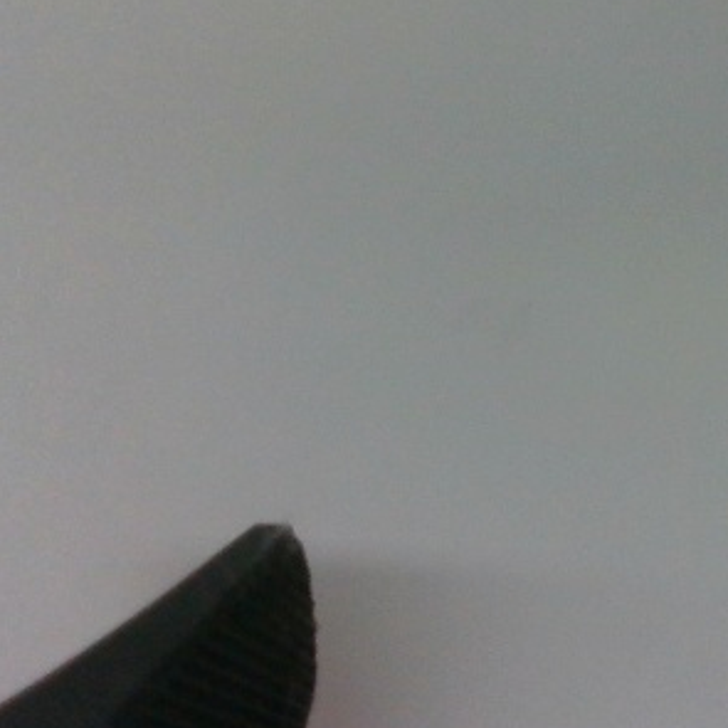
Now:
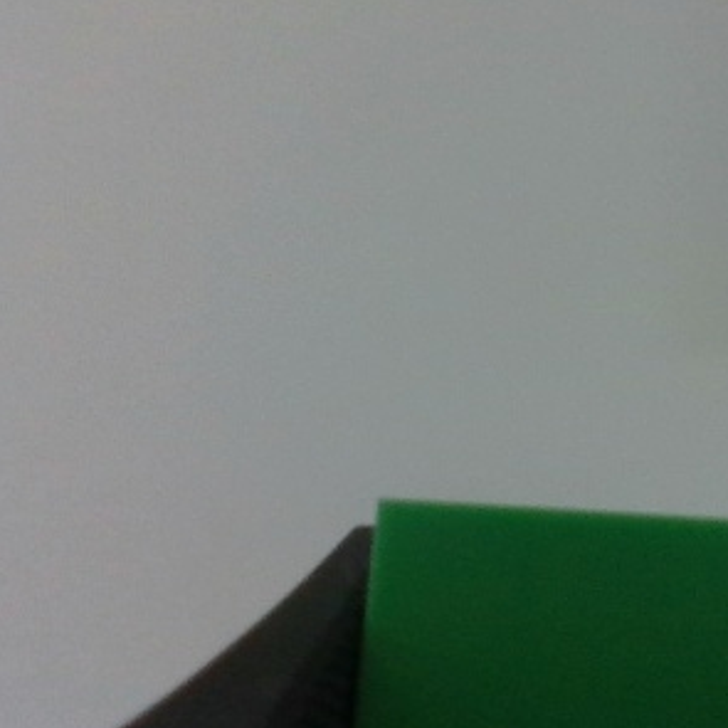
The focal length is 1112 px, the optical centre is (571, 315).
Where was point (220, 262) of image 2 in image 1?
out of view
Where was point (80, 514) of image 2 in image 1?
[511, 39]
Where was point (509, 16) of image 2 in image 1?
out of view
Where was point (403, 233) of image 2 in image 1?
out of view
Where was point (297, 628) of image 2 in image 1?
on the gripper
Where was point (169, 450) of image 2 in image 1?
out of view
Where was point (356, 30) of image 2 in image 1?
out of view
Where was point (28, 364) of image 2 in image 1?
out of view
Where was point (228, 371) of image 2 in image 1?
out of view
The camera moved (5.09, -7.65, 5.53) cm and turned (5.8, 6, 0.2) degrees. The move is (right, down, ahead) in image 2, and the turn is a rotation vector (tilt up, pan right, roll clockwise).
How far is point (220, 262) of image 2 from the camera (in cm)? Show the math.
Match in image 1: out of view, so can't triangulate
Depth by eye ≈ 21.8 cm
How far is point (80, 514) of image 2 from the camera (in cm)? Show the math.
Match in image 1: (511, 39)
Lens distortion: small
Corrected for the turn = (511, 39) rotated by (-5.8, -6, -0.2) degrees = (395, 154)
Disparity in y = 154 - 514 = -360 px
Pixels from centre = 154 - 315 = -161 px
Depth = (focal length · move down - pixels from centre · move ahead) / disparity = (1112 · (-7.65) - (-161) · 5.53) / (-360) = (-8506.8 - (-890.33)) / (-360) = -7616.47 / (-360) = 21.2 cm
